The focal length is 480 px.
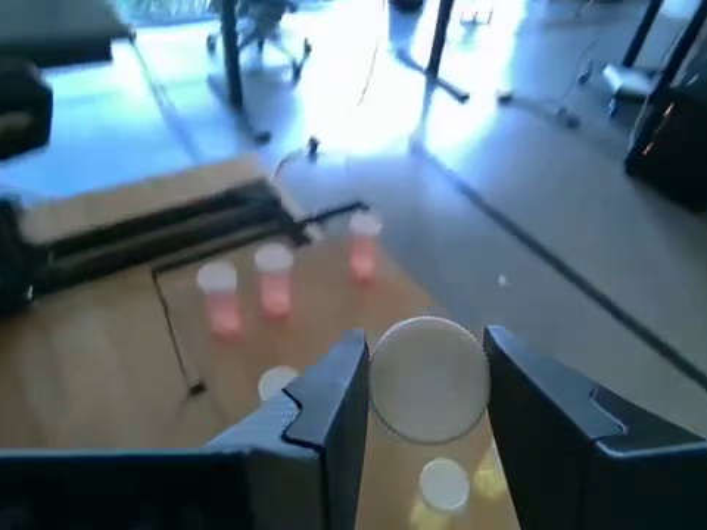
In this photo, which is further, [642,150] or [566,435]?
[642,150]

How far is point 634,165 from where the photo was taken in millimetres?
2220

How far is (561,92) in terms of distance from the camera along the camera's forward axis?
289.1cm

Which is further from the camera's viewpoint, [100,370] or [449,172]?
[449,172]

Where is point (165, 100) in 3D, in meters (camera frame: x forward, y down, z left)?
(2.226, -0.750, 0.853)

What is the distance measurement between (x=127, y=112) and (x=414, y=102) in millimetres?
1358

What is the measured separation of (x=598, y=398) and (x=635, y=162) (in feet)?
8.433

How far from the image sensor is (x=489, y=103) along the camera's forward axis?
8.788 ft

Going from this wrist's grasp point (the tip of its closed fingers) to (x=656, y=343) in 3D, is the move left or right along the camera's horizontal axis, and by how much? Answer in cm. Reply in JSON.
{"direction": "right", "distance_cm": 97.9}

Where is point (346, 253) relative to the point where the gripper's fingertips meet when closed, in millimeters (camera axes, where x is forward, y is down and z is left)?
(378, -30, 24)

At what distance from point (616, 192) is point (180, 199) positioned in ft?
6.861

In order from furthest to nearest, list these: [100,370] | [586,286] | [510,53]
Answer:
[510,53]
[586,286]
[100,370]

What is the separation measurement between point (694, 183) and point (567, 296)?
1.015 metres

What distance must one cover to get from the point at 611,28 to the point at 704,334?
3067mm

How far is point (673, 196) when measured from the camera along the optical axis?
6.977ft

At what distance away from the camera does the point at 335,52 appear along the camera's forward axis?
111.56 inches

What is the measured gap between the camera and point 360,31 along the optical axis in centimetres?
301.8

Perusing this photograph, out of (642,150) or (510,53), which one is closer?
(642,150)

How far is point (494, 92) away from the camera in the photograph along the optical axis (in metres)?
2.797

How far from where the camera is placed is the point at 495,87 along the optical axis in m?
2.832

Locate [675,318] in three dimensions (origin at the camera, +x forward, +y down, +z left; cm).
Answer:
(158.9, 18.8, -112.7)

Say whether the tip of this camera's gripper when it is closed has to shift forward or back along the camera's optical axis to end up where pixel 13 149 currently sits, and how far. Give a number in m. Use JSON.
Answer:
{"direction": "forward", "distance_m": 0.194}

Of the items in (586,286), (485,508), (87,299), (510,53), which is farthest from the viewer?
(510,53)

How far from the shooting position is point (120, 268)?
564mm

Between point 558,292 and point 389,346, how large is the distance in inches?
66.16

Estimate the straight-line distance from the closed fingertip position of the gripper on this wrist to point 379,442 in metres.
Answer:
0.253

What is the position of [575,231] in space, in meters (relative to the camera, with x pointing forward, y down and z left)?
(1.890, -0.136, -0.907)
